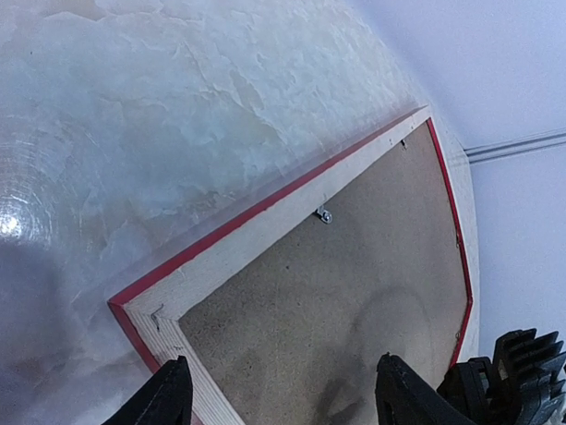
Can you tell me which is farther away, the small metal clip at (324,214) or pixel (147,217)?
Answer:
the small metal clip at (324,214)
Need depth of pixel (222,163) from the camera.
Answer:
15.9cm
Tell me how far into the scene pixel (255,97) sits, measured from the camera.
Answer:
18.2cm
